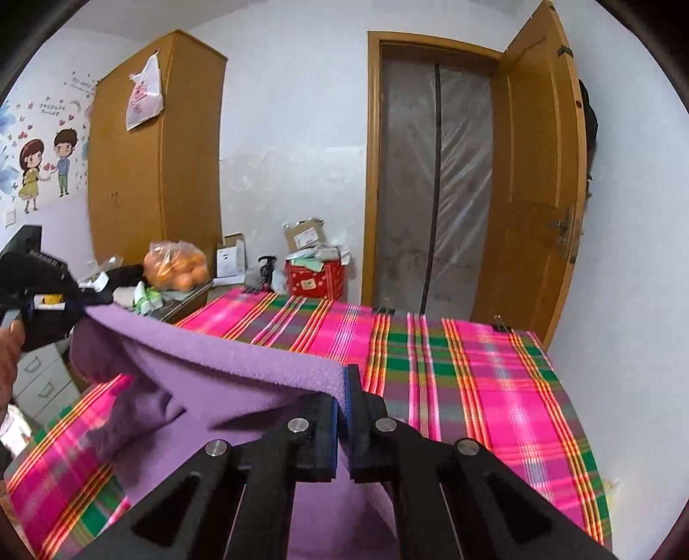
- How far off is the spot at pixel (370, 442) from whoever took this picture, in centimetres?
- Somewhere near 7.3 cm.
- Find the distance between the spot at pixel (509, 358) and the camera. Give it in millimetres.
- I'd estimate 404 mm.
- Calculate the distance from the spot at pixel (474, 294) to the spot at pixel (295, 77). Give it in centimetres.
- They're about 193.0 cm apart.
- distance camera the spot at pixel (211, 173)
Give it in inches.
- 53.9 in.
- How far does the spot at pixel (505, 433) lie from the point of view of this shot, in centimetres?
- 26.1 cm, roughly.
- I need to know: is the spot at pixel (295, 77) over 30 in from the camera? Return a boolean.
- true
